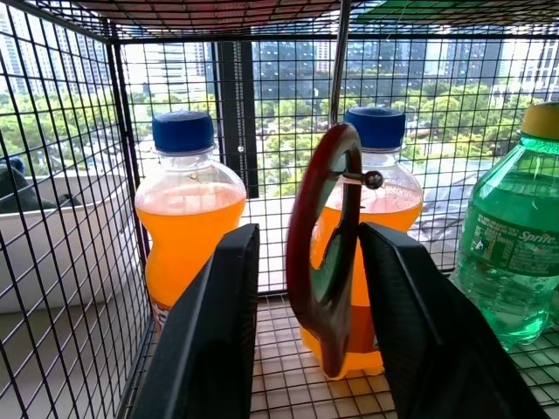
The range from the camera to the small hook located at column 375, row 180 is 3.3 inches.
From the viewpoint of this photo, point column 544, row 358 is 10.2 inches away.
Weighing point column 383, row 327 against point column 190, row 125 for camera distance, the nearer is point column 383, row 327.
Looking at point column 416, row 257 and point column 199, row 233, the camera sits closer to point column 416, row 257.
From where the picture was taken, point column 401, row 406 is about 2.8 inches away.
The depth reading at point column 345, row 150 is 3.3 inches.
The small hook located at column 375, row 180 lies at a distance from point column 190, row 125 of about 4.6 inches.
